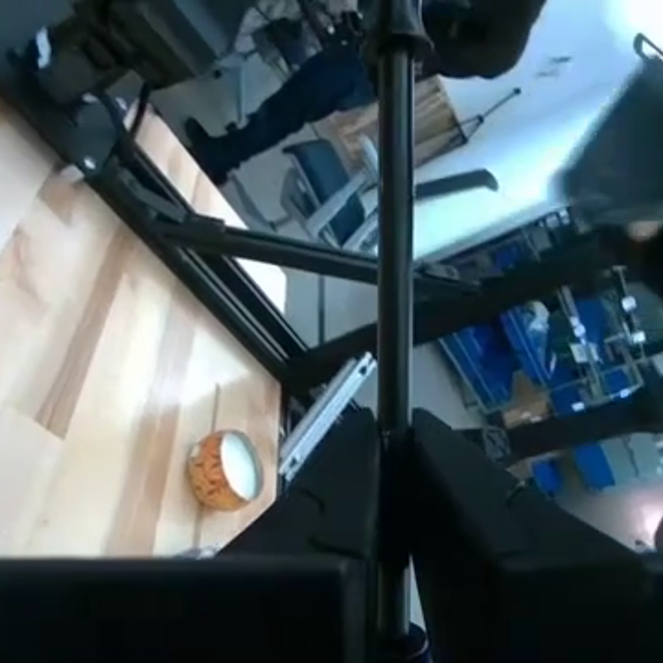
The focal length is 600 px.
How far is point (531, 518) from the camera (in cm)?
6.6
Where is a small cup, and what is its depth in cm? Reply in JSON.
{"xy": [225, 468], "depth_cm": 44.4}
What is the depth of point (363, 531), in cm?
6.3
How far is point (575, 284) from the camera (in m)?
0.537
